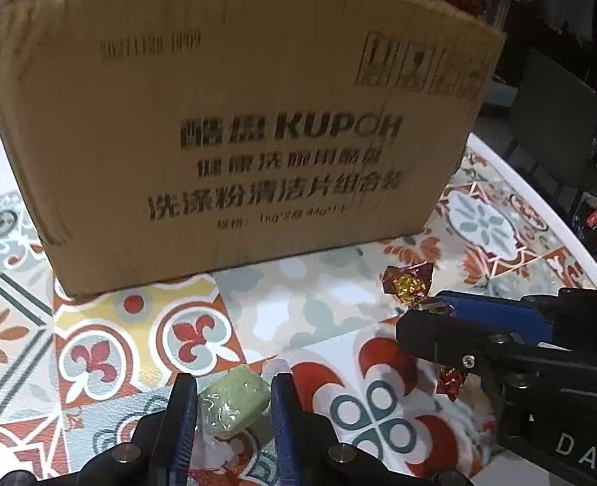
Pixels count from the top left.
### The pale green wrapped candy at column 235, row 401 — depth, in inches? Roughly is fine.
approximately 5 inches

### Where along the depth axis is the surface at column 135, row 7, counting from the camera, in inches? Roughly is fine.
approximately 3 inches

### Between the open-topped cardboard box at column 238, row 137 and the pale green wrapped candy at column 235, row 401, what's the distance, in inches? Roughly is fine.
approximately 4 inches

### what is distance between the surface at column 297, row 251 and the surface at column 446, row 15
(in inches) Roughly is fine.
approximately 6 inches

